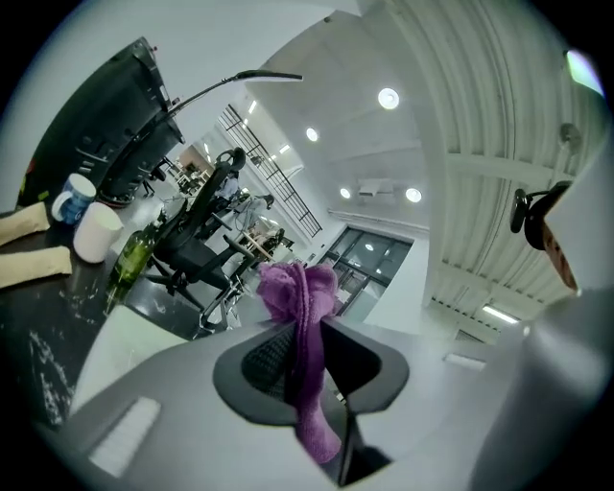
Operator: Compute the depth of pixel 416,279 in camera coordinates. I need it in cm.
Robot: 354 cm
Operator: Depth comparison between pixel 405,298 and the cloth at 297,293: which is farther?
Robot: Pixel 405,298
Operator: How far is pixel 374,328 from where the picture was taken? I need it in cm.
Robot: 8 cm
Operator: Nearer to camera: pixel 433,244, or pixel 355,254?
Robot: Pixel 433,244
Operator: I'm wondering how far the cloth at 297,293 is from pixel 416,279. I need it in cm.
Robot: 481 cm
Operator: How far is pixel 374,328 away from pixel 405,298? I need it in cm.
Robot: 458 cm
Operator: Please report the distance between the lens and pixel 302,339. I need it in cm.
Robot: 9 cm
Operator: Tell me how far into the scene pixel 411,286 sits, measured from the camera. I need it in cm.
Robot: 354 cm
